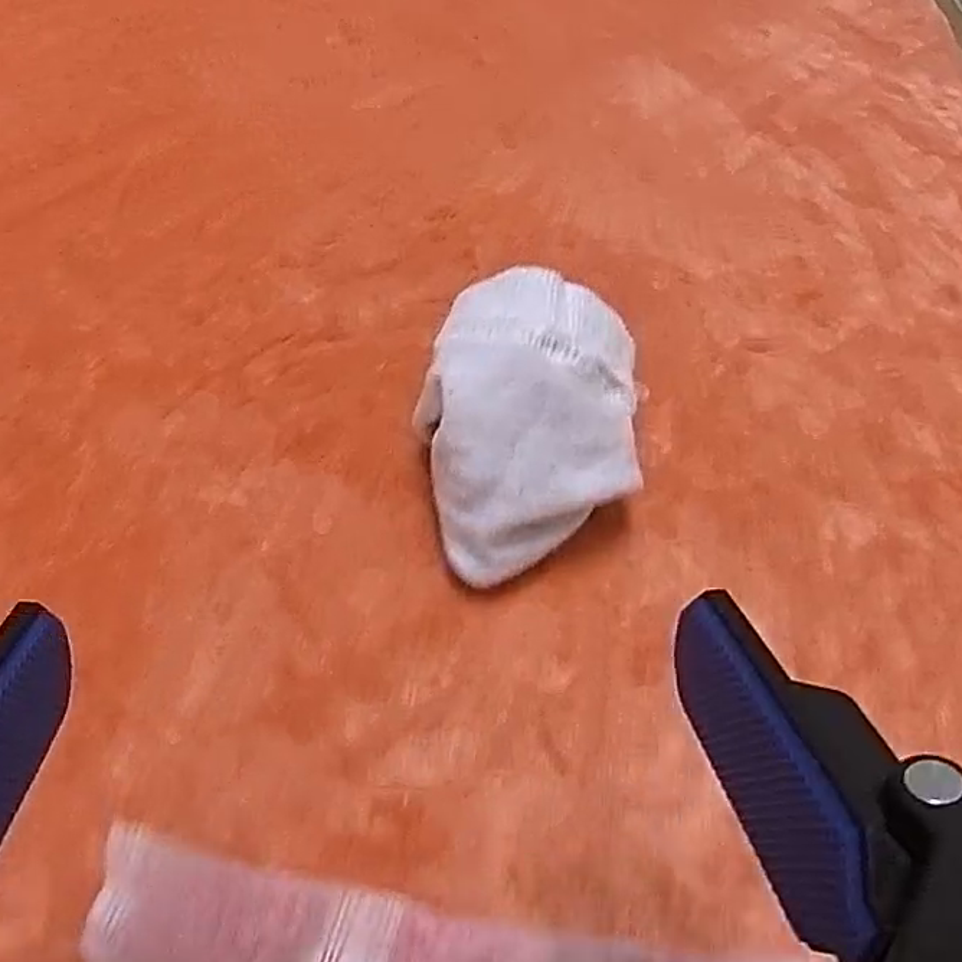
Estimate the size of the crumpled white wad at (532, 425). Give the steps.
Physical size: about 6.8 cm
Endpoints: (502, 272), (558, 549)
Size in pixels = sqrt((558 - 502)^2 + (549 - 272)^2) = 283 px
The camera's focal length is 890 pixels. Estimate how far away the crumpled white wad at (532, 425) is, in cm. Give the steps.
Distance = focal length * physical size / size in pixels = 890 * 6.8 / 283 = 21.4 cm
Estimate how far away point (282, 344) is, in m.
0.245
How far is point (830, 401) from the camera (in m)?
0.256
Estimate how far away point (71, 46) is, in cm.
30.3
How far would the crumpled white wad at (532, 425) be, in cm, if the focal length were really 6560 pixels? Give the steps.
Distance = focal length * physical size / size in pixels = 6560 * 6.8 / 283 = 157.6 cm
